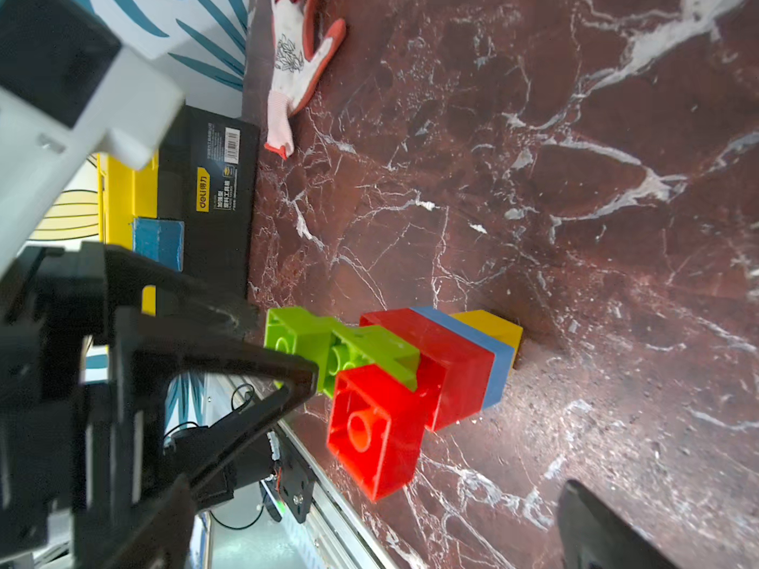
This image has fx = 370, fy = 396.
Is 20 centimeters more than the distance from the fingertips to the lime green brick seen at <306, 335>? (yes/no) yes
